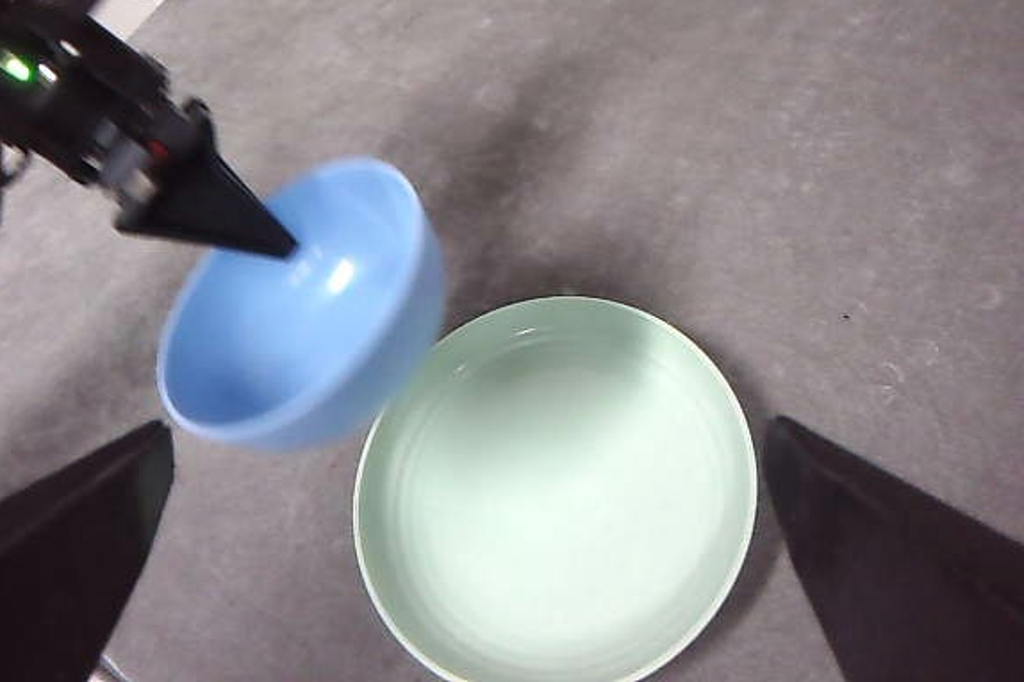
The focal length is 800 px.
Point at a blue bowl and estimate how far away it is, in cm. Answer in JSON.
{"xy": [284, 352], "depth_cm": 41.5}
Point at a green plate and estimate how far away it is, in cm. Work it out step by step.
Pixel: (553, 493)
Edges: (355, 489), (755, 489)
Apparent size = 755 - 355 = 400 px
Physical size ~ 19.5 cm
Depth = focal length * physical size / apparent size = 800 * 19.5 / 400 = 39.0 cm
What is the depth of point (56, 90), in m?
0.32
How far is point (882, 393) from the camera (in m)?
0.38
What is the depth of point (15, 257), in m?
0.69
